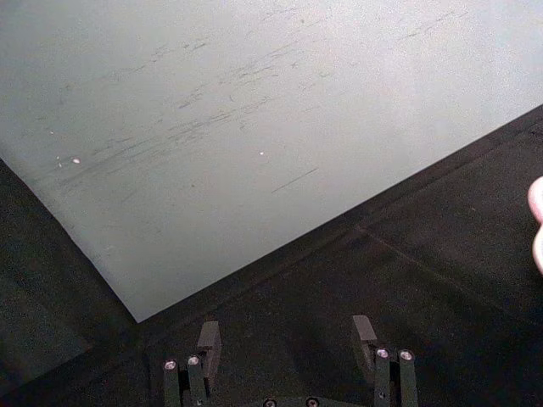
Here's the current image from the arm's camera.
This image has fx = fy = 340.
Query: Does the camera see the surface at <30, 129> at a greater distance than the surface at <223, 232>? (Y/N)
Result: N.
Query: The surface at <235, 360> or the surface at <280, 43>, farther from camera?
Result: The surface at <280, 43>.
Query: What's the distance between the surface at <109, 202> and the surface at <30, 129>? Round it.
Result: Roughly 17 centimetres.
Query: Estimate the camera's range to the surface at <109, 202>. Round it.
Result: Roughly 64 centimetres.
